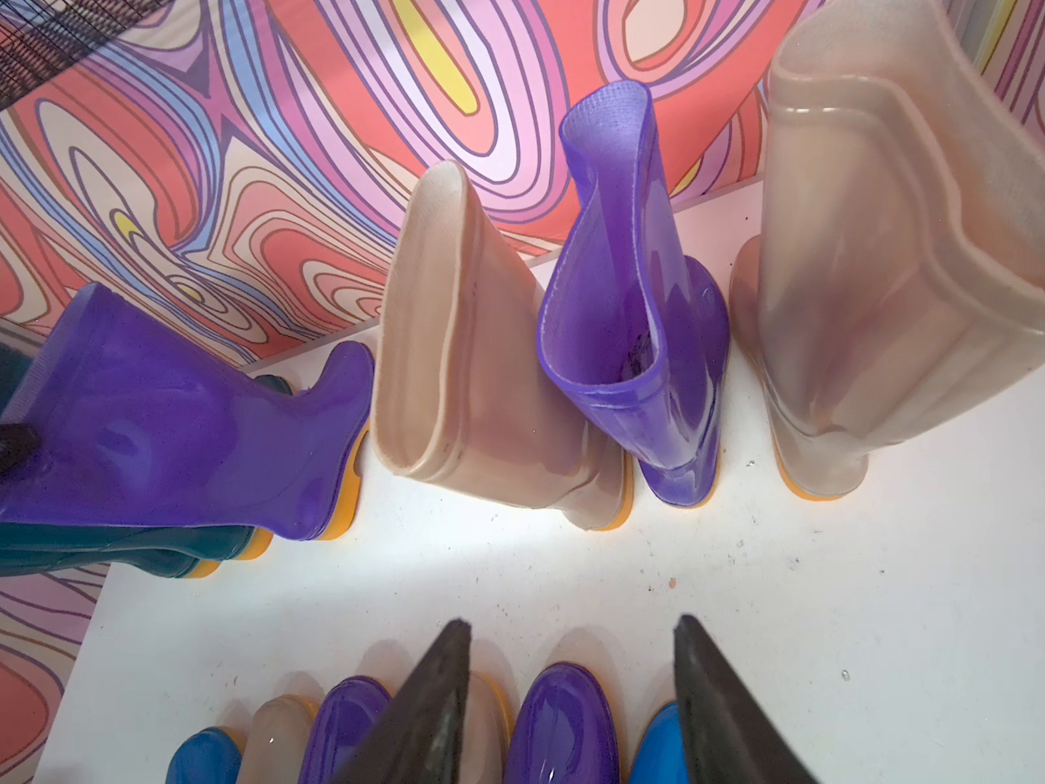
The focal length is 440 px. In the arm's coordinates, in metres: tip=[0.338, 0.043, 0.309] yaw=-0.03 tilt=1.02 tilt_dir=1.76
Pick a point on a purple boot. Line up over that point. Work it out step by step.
Purple boot: at (562, 749)
Going straight down, the gripper lands at: (699, 659)
Gap right in the picture ≈ -0.093 m
Gap up in the picture ≈ -0.053 m
Picture right, in the arm's axes = (cos(yaw), sin(yaw)) = (cos(-0.03), sin(-0.03)) = (1.000, -0.030)
Picture up, in the arm's axes = (-sin(yaw), cos(yaw)) = (0.030, 1.000)
Move = gap right · picture right + gap up · picture up = -0.093 · (1.000, -0.030) + (-0.053) · (0.030, 1.000) = (-0.095, -0.050) m
Goal = tip + move = (0.338, 0.043) + (-0.095, -0.050) = (0.243, -0.007) m
Length of the move = √((-0.095)² + (-0.050)²) = 0.107 m
Lined up already (within 0.02 m)? 0.107 ≥ 0.02, so no
